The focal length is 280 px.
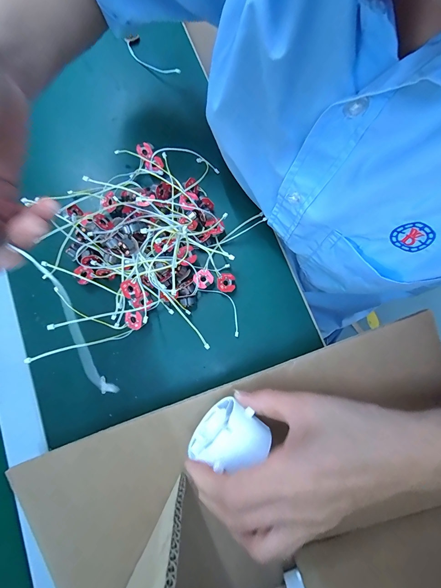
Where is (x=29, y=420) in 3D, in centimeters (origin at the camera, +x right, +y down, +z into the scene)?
(-19.4, 12.8, 28.5)

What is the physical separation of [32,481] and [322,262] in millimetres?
300

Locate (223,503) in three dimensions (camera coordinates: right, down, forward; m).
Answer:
(0.002, 0.112, 0.150)

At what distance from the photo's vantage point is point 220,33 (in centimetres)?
19.3

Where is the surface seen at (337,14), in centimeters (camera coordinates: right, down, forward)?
(5.6, -13.4, 13.5)

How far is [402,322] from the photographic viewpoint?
9.15 inches

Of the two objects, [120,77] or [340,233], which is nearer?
[340,233]

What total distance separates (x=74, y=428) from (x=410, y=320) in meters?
0.332

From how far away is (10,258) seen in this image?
0.451 feet

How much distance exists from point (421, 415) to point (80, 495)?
0.256 metres

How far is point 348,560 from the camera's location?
0.204 meters

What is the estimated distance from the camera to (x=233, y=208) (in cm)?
32.8

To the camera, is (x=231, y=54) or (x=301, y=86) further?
(x=231, y=54)

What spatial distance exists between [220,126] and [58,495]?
321 millimetres

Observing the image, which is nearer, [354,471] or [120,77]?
[354,471]

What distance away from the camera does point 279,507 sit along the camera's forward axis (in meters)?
0.151

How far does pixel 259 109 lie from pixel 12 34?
0.152 metres

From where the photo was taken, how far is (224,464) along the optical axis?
17.4 centimetres

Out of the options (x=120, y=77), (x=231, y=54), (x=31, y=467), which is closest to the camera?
(x=231, y=54)

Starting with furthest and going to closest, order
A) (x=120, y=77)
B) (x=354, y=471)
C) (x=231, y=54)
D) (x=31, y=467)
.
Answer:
(x=120, y=77) → (x=31, y=467) → (x=231, y=54) → (x=354, y=471)

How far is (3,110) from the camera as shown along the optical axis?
14.7cm

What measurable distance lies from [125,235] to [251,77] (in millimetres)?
168

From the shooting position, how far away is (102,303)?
31.5cm
